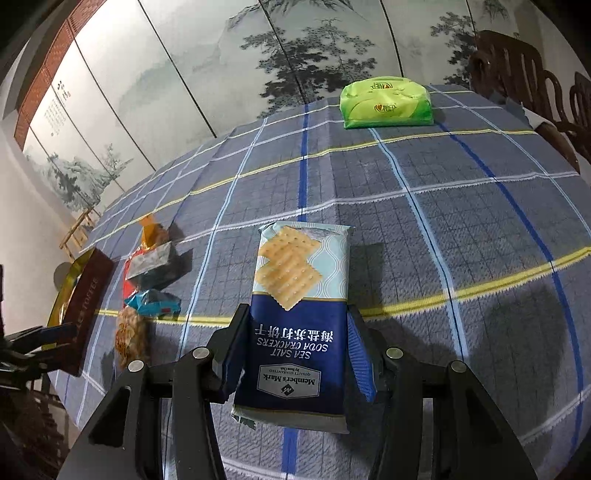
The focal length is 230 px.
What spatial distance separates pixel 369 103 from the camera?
255mm

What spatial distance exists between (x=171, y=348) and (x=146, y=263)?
99 millimetres

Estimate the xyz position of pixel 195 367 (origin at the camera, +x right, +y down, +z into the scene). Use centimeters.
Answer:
(-3.5, 4.1, 6.6)

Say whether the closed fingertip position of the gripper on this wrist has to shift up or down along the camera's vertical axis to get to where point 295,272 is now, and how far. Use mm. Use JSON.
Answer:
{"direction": "up", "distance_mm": 25}

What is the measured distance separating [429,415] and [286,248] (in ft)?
0.415

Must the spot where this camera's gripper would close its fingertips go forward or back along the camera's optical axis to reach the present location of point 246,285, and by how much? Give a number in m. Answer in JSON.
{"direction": "forward", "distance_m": 0.054}

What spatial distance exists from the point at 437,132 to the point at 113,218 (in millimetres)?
806

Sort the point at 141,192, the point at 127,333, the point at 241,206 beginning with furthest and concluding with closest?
the point at 141,192 → the point at 241,206 → the point at 127,333

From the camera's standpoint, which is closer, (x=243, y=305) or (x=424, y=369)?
(x=424, y=369)

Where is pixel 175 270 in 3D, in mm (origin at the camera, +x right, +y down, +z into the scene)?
(-130, 22, 220)

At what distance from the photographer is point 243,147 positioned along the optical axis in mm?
403

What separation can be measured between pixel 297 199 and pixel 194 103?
105.8cm

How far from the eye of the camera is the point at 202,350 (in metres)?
0.076

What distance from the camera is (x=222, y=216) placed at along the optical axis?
0.264 metres

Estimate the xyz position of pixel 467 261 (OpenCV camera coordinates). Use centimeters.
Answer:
(12.0, 0.8, 12.6)

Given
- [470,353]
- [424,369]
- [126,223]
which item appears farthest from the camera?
[126,223]

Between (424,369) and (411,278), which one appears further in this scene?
(411,278)

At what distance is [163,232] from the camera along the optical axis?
0.271 metres

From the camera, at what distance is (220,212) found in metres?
0.271

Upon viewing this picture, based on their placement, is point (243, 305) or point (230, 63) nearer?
point (243, 305)

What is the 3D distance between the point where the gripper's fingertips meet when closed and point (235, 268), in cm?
9.4

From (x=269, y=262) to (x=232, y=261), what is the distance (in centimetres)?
9.5

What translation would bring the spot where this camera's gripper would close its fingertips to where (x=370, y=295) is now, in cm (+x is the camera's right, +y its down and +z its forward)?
(4.7, -0.7, 1.2)

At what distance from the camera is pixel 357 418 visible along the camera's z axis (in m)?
0.097

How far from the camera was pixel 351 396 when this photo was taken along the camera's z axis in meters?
0.106

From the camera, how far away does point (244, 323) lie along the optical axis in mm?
101

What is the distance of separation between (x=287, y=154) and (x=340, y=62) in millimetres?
808
